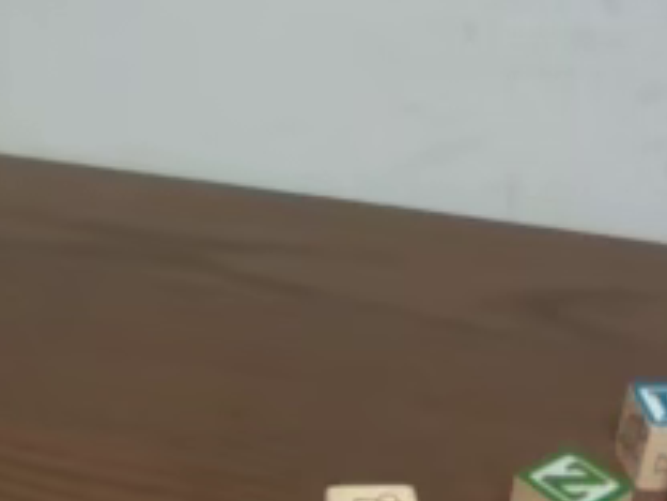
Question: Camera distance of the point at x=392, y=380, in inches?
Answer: About 17.9 inches

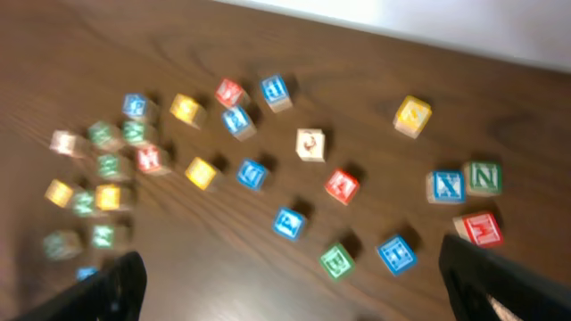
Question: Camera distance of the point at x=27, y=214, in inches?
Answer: About 19.0 inches

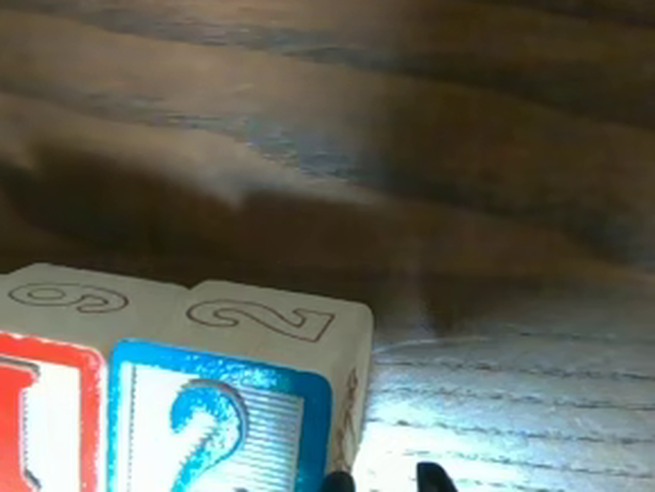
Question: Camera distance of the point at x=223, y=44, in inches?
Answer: About 4.5 inches

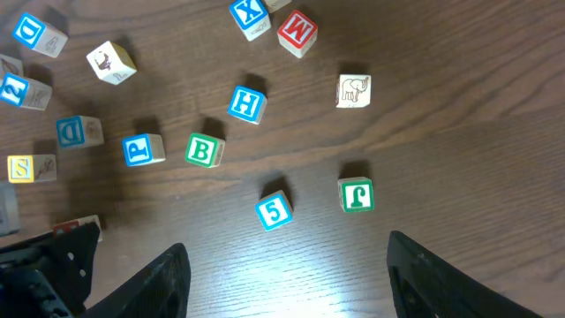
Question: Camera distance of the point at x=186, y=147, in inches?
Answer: About 12.8 inches

